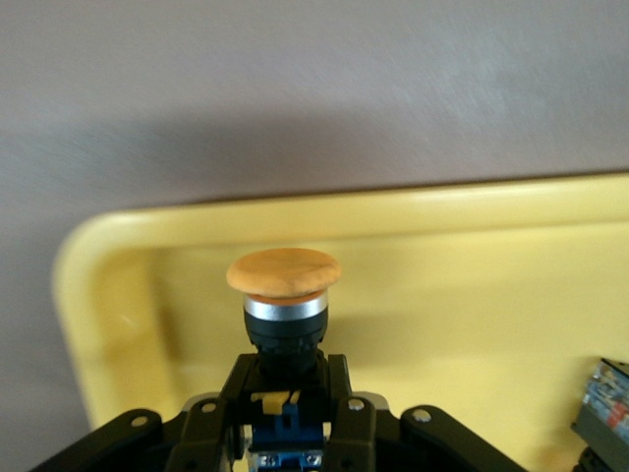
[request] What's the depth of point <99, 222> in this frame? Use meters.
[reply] Maybe 0.152 m.
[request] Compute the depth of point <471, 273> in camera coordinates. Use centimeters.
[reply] Point <471, 273> sits about 17.0 cm away.
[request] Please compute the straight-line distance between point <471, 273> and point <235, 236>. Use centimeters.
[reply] Just about 10.5 cm.
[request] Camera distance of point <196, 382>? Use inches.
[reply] Looks like 7.7 in.
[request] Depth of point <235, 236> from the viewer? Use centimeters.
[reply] Depth: 15.7 cm.
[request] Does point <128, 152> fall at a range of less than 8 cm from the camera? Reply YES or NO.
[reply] NO
